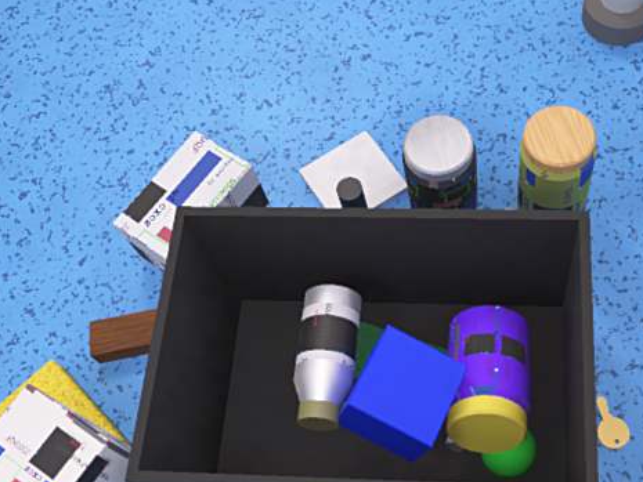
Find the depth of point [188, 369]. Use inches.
27.0
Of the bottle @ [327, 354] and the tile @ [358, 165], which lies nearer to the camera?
bottle
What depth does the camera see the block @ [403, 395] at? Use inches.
24.0
